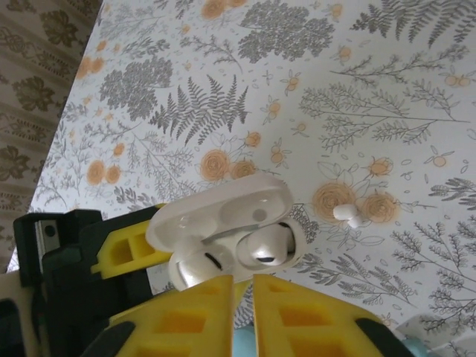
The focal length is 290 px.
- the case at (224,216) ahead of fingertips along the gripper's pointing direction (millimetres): 26
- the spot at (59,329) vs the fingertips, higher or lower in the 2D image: lower
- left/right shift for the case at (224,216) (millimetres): left by 7
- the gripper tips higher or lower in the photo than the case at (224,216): lower
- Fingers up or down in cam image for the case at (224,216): up
